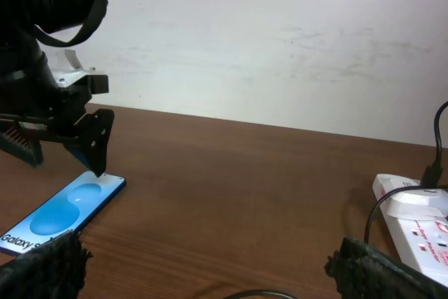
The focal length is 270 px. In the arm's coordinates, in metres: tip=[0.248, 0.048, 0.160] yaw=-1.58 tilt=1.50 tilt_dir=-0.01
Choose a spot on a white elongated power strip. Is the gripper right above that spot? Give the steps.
White elongated power strip: pixel (432, 250)
Where the gripper would land: below the picture
Error right in the picture ~ 0.234 m
Error up in the picture ~ 0.130 m
Picture right, in the arm's axes = (cos(yaw), sin(yaw)) = (cos(-1.58), sin(-1.58)) = (-0.009, -1.000)
Picture up, in the arm's axes = (-sin(yaw), cos(yaw)) = (1.000, -0.009)
Move = error right * picture right + error up * picture up = 0.234 * (-0.009, -1.000) + 0.130 * (1.000, -0.009) = (0.128, -0.235) m
New position = tip + move = (0.248, 0.048) + (0.128, -0.235) = (0.376, -0.187) m
Length of the move = sqrt(0.128**2 + (-0.235)**2) = 0.268 m
Lined up (within 0.02 m)? 0.268 >= 0.02, so no
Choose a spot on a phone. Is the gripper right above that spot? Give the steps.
Phone: pixel (63, 215)
Where the gripper would land: below the picture
Error right in the picture ~ -0.185 m
Error up in the picture ~ 0.186 m
Picture right, in the arm's axes = (cos(yaw), sin(yaw)) = (cos(-1.58), sin(-1.58)) = (-0.009, -1.000)
Picture up, in the arm's axes = (-sin(yaw), cos(yaw)) = (1.000, -0.009)
Move = error right * picture right + error up * picture up = -0.185 * (-0.009, -1.000) + 0.186 * (1.000, -0.009) = (0.188, 0.183) m
New position = tip + move = (0.248, 0.048) + (0.188, 0.183) = (0.436, 0.231) m
Length of the move = sqrt(0.188**2 + 0.183**2) = 0.262 m
Lined up (within 0.02 m)? 0.262 >= 0.02, so no
